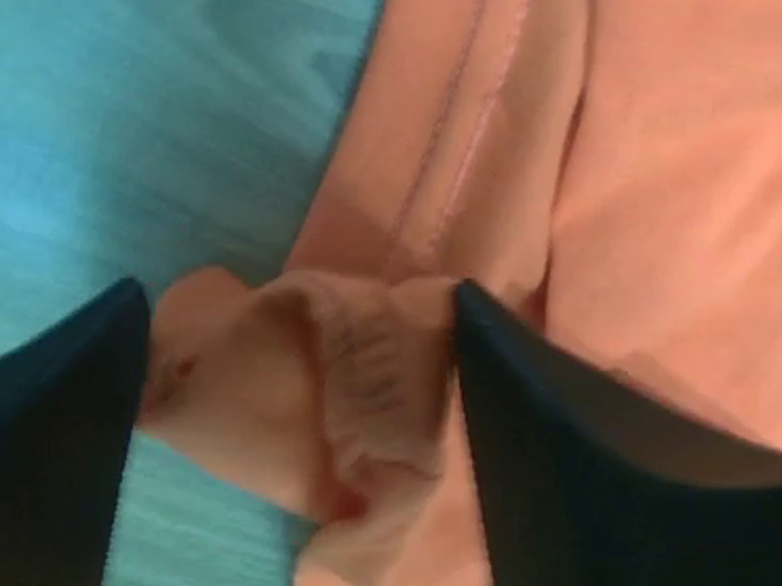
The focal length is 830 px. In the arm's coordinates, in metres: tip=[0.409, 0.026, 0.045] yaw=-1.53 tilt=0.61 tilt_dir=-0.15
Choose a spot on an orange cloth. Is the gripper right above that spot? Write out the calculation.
Orange cloth: pixel (677, 100)
Going straight down, the gripper lands at: (288, 271)
Offset right in the image ≈ 0.082 m
Offset up in the image ≈ 0.031 m
Image right, in the arm's axes = (cos(yaw), sin(yaw)) = (cos(-1.53), sin(-1.53)) = (0.041, -0.999)
Image up, in the arm's axes = (-sin(yaw), cos(yaw)) = (0.999, 0.041)
Move = offset right × image right + offset up × image up = 0.082 × (0.041, -0.999) + 0.031 × (0.999, 0.041) = (0.034, -0.081) m
Goal = tip + move = (0.409, 0.026) + (0.034, -0.081) = (0.443, -0.055) m
Distance to move = √(0.034² + (-0.081)²) = 0.088 m
Lined up (within 0.02 m)? 0.088 ≥ 0.02, so no
